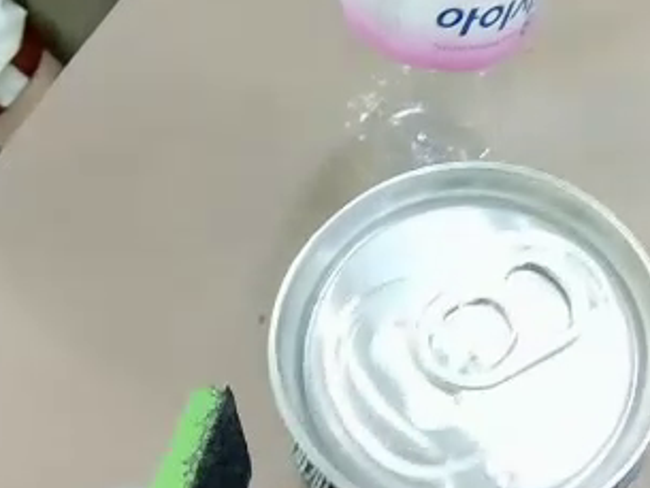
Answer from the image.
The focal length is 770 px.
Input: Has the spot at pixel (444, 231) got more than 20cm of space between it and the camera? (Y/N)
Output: N
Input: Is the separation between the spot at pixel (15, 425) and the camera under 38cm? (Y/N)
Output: Y
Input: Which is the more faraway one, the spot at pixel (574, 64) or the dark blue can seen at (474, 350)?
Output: the spot at pixel (574, 64)
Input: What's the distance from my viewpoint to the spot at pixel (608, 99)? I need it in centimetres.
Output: 28.7cm
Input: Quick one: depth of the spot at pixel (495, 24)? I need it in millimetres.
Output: 182mm
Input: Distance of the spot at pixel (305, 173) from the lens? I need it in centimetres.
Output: 27.5cm
